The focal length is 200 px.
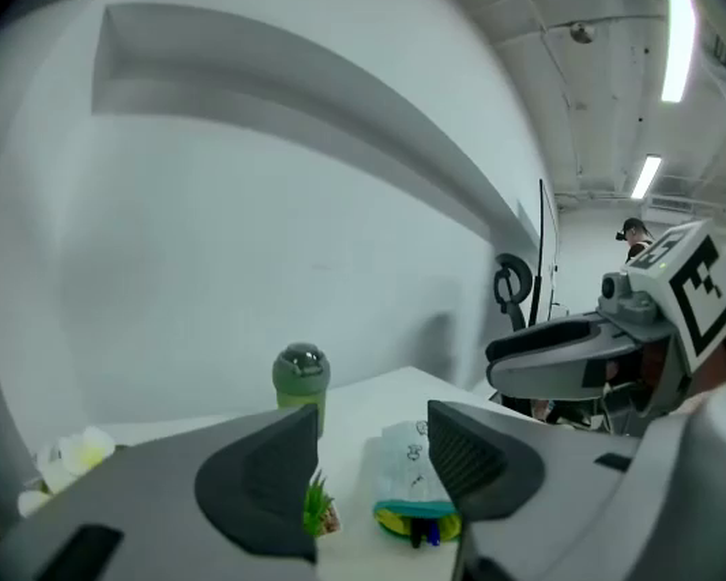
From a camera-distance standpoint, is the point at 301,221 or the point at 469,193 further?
the point at 469,193

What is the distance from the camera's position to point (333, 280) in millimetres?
525

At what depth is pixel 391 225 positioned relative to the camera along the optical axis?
62.9 cm

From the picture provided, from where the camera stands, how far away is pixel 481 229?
1031mm

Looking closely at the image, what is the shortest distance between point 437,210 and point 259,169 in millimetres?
647

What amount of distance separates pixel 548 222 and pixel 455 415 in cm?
163.0

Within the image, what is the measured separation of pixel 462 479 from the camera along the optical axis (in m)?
0.056

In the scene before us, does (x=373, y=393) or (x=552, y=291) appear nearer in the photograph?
(x=373, y=393)

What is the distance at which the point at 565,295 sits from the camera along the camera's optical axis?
191.4cm

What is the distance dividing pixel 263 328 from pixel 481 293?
1121 millimetres

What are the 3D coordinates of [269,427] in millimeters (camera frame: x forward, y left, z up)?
(59, 33, -47)

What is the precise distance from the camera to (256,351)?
0.417 metres

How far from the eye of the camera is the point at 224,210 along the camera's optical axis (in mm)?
362

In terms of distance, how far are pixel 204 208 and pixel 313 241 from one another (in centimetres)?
24.5

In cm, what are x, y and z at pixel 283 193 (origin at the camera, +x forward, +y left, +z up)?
(43.2, 17.8, 21.9)

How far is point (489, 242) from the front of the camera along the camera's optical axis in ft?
3.645

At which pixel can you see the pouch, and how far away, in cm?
[407,460], 19.6 cm

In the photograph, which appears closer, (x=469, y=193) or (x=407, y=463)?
(x=407, y=463)
